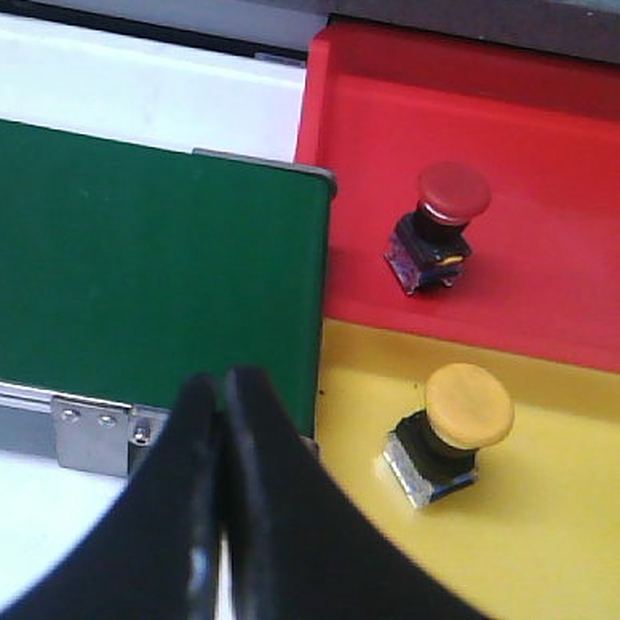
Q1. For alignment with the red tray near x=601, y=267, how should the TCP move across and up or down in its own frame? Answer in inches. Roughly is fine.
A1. 9 in right, 5 in down

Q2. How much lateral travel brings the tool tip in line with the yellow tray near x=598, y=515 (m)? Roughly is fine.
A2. 0.18 m right

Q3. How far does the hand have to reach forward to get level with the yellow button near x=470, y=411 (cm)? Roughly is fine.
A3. around 19 cm

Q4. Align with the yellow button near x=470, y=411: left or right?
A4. right

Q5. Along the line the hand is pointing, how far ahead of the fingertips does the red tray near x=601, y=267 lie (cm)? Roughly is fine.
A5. around 35 cm

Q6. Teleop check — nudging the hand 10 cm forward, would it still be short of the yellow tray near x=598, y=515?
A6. yep

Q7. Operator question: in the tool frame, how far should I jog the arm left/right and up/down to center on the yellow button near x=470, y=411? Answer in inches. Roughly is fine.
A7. 4 in right, 5 in down

